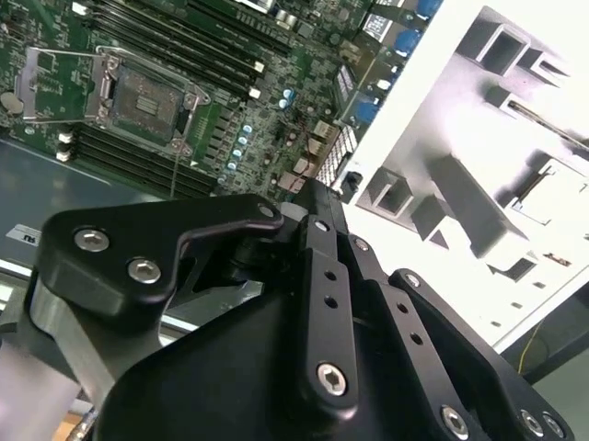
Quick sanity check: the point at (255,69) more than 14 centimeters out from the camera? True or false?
true
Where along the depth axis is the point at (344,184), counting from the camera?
20.3 centimeters
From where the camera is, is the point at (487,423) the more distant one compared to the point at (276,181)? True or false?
false
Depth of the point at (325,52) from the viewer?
30.5 centimeters
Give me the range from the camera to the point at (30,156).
35.0 centimeters
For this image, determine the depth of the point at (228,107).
33.2 centimeters
